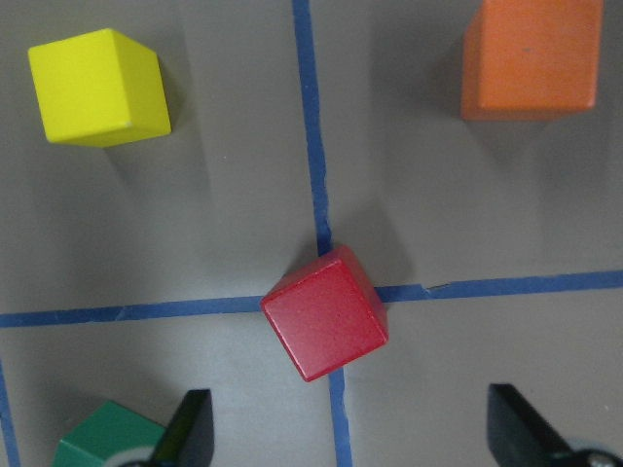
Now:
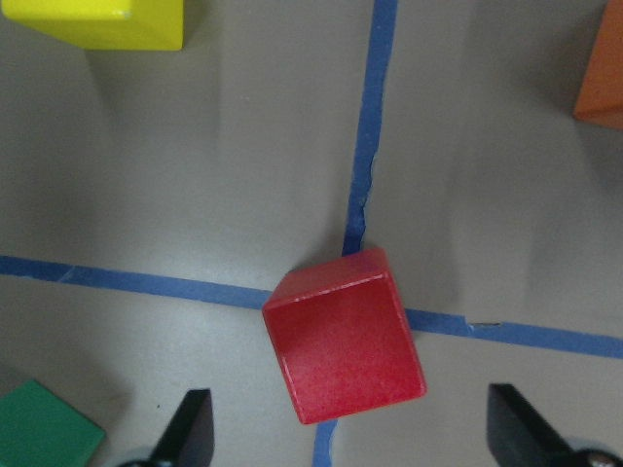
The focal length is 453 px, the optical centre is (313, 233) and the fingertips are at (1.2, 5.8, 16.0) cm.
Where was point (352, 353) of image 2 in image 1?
[329, 322]
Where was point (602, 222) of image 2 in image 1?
[505, 191]
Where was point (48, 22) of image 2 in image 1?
[77, 139]
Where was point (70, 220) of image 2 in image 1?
[115, 273]
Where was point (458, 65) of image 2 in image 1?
[369, 100]
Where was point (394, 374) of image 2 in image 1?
[361, 331]
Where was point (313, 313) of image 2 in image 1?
[296, 300]
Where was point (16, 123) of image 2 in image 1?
[65, 210]
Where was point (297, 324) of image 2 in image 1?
[287, 311]
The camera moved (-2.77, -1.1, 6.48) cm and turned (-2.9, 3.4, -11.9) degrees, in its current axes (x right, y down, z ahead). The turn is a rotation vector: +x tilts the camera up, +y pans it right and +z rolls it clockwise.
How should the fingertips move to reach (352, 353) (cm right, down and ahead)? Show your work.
Same point in image 1: (329, 322)
Lens distortion: small
Without the rotation = (329, 322) rotated by (2.9, -3.4, 11.9) degrees = (286, 297)
Disparity in x = 286 - 352 = -66 px
Pixels from centre = 286 - 313 = -27 px
Depth = (focal length * move right - pixels from centre * move ahead) / disparity = (453 * (-2.77) - (-27) * 6.48) / (-66) = (-1254.81 - (-174.96)) / (-66) = -1079.85 / (-66) = 16.4 cm
Right of the camera = (x - centre x) * depth / focal length = (352 - 313) * 16.4 / 453 = 1.4 cm
Down from the camera = (y - centre y) * depth / focal length = (353 - 233) * 16.4 / 453 = 4.3 cm
From the fingertips = (right, down, depth) - fingertips = (1.4, 4.3, 16.4) - (1.2, 5.8, 16.0) = (0.2, -1.5, 0.4) cm
Would the fingertips close on that exact spot? maybe
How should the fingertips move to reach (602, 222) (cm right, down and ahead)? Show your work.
Same point in image 1: (505, 191)
Lens distortion: small
Without the rotation = (505, 191) rotated by (2.9, -3.4, 11.9) degrees = (482, 206)
Disparity in x = 482 - 602 = -120 px
Pixels from centre = 482 - 313 = 169 px
Depth = (focal length * move right - pixels from centre * move ahead) / disparity = (453 * (-2.77) - 169 * 6.48) / (-120) = (-1254.81 - 1095.12) / (-120) = -2349.93 / (-120) = 19.6 cm
Right of the camera = (x - centre x) * depth / focal length = (602 - 313) * 19.6 / 453 = 12.5 cm
Down from the camera = (y - centre y) * depth / focal length = (222 - 233) * 19.6 / 453 = -0.5 cm
From the fingertips = (right, down, depth) - fingertips = (12.5, -0.5, 19.6) - (1.2, 5.8, 16.0) = (11.3, -6.3, 3.6) cm
Would the fingertips close on that exact spot? no
